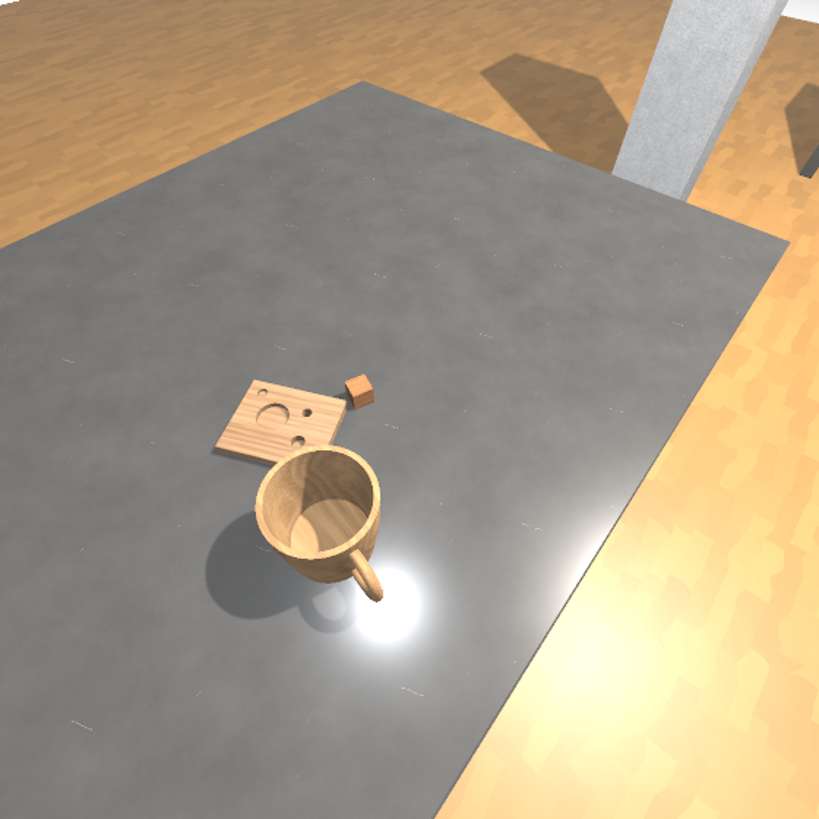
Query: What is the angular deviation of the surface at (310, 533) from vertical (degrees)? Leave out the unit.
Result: 90
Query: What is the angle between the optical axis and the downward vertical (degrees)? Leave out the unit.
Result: 36
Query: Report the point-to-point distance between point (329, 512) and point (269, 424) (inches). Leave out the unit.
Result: 4.9
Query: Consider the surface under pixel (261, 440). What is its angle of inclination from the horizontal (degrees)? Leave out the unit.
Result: 0
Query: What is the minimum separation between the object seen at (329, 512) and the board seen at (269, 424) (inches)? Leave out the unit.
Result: 1.0
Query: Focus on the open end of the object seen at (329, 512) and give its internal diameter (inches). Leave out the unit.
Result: 3.4
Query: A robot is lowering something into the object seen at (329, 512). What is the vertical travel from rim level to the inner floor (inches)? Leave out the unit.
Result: 3.1
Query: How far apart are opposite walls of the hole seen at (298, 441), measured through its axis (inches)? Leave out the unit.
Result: 0.6
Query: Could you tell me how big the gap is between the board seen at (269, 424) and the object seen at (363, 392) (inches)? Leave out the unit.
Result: 0.2
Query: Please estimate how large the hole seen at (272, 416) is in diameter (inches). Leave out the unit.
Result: 1.4
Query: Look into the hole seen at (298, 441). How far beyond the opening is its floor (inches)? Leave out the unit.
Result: 0.3
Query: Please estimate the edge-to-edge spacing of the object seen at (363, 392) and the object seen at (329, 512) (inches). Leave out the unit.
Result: 4.0
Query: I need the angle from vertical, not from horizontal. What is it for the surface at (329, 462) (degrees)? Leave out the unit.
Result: 3
